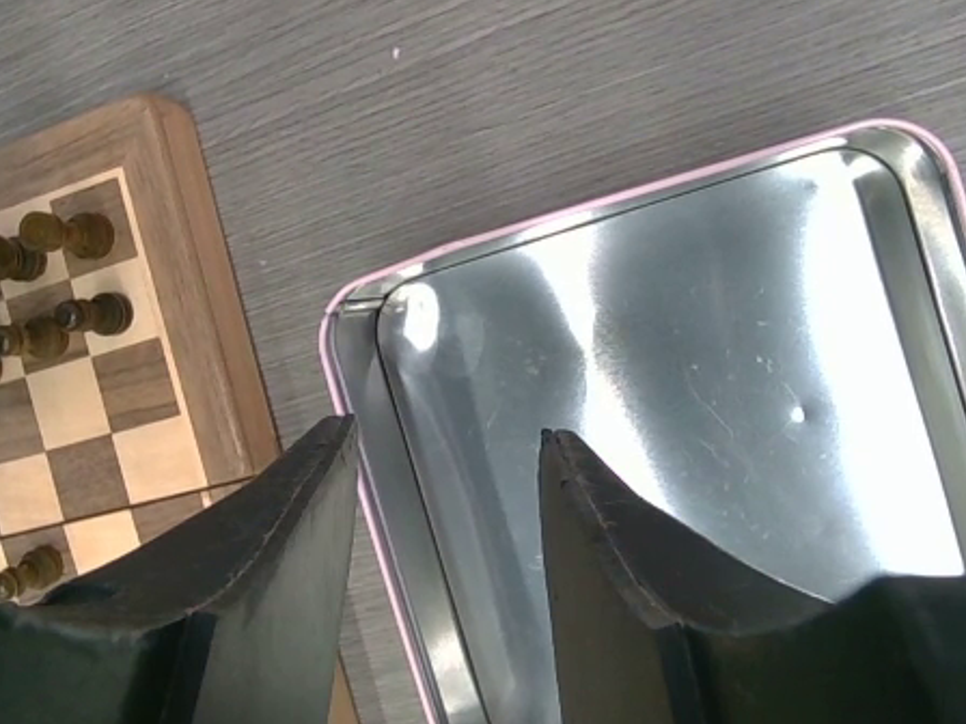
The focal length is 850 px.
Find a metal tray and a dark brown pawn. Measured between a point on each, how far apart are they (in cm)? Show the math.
Metal tray: at (766, 332), depth: about 27.6 cm
Dark brown pawn: at (85, 235), depth: about 29.7 cm
Difference in the image plane: about 23.6 cm
Depth difference = 29.7 - 27.6 = 2.1 cm
Distance = sqrt(difference in the image plane^2 + depth difference^2) = sqrt(23.6^2 + 2.1^2) = 23.7 cm
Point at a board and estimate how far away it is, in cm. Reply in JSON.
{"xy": [104, 442], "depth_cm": 31.2}
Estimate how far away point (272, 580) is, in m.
0.083
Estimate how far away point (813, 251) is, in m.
0.271
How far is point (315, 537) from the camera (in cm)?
10.9
